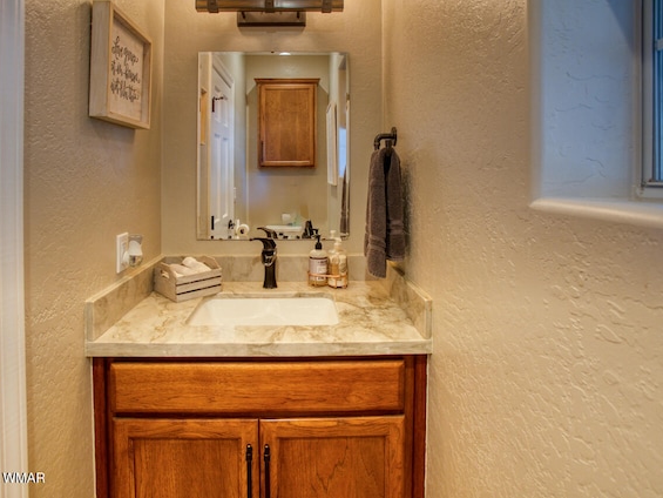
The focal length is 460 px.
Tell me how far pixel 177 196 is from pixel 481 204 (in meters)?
1.38

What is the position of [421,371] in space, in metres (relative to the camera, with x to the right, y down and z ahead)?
(0.26, 0.35, 1.32)

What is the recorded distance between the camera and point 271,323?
1735 mm

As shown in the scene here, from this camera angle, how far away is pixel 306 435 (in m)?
1.30

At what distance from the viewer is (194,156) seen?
190 centimetres

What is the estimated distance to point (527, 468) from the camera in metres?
0.74

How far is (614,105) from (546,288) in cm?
28

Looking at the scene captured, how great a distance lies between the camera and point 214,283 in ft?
5.75

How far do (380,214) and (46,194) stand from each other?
35.8 inches

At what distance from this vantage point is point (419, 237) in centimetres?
138

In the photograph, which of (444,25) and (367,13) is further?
(367,13)

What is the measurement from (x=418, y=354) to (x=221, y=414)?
1.89 feet

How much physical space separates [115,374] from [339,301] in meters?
0.77

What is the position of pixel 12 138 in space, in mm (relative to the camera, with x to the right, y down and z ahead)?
(-617, -214, 889)

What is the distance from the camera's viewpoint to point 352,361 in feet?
4.29

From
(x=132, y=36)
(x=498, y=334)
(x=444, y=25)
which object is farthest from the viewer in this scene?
(x=132, y=36)

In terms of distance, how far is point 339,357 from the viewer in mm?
1305

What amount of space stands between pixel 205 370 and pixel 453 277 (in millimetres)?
711

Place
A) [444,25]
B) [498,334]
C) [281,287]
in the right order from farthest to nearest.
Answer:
[281,287] → [444,25] → [498,334]

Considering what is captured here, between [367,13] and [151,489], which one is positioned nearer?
[151,489]

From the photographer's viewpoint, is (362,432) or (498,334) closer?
(498,334)

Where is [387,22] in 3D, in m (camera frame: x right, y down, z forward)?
(0.22, -0.88, 1.80)

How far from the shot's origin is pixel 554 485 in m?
0.67
